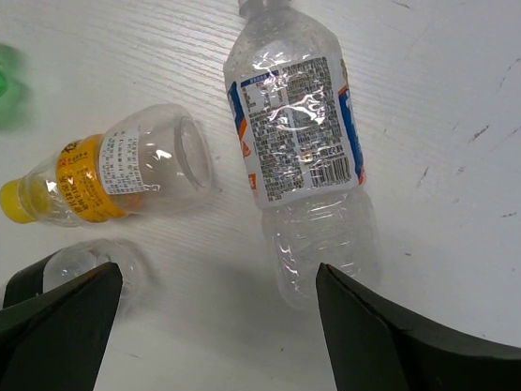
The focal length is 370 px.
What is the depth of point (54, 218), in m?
0.25
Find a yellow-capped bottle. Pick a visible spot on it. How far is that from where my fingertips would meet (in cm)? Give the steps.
Where the fingertips would meet: pixel (218, 271), depth ~ 14.9 cm
Yellow-capped bottle: pixel (146, 166), depth ~ 20.5 cm
Forward = object depth - fingertip depth = 20.5 - 14.9 = 5.6 cm
Right of the fingertips ~ -4.2 cm
Down from the fingertips ~ -5.2 cm
Total distance = sqrt(forward**2 + right**2 + down**2) = sqrt(5.6**2 + (-4.2)**2 + (-5.2)**2) = 8.7 cm
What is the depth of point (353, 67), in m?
0.24
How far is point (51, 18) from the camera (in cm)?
25.6
